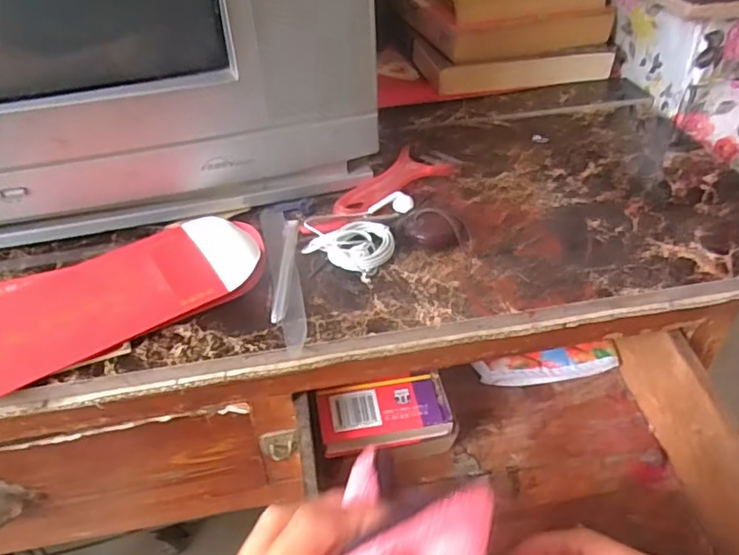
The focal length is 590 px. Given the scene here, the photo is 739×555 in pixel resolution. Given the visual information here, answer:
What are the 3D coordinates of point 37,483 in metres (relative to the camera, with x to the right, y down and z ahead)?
(-0.247, 0.153, 0.435)

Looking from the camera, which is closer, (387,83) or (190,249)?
(190,249)

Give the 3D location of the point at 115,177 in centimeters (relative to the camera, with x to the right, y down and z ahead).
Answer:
(-17.8, -7.0, 41.2)

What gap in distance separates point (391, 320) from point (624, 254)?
173 millimetres

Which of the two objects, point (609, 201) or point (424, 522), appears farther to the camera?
point (609, 201)

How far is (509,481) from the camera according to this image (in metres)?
0.489

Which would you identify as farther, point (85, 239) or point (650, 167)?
point (650, 167)

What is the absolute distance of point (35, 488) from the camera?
1.425 ft

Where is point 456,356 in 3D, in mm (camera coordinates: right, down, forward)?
(64, 58, 433)

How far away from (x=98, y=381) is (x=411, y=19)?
20.57 inches

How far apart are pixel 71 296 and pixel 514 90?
0.459 meters

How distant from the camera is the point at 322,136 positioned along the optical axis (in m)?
0.435

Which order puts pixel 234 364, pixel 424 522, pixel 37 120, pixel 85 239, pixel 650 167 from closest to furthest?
pixel 424 522
pixel 234 364
pixel 37 120
pixel 85 239
pixel 650 167

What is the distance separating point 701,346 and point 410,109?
34.0 centimetres

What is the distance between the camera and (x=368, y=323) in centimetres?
35.9

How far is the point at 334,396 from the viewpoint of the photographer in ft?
1.544

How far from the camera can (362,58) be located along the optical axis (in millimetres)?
406

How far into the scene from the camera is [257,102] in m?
0.406

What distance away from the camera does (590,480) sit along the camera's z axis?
1.621ft

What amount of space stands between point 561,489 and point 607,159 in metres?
0.282

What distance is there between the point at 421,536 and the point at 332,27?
31.5 centimetres

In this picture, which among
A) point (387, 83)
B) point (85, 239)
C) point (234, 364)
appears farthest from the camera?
point (387, 83)

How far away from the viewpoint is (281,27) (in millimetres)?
380
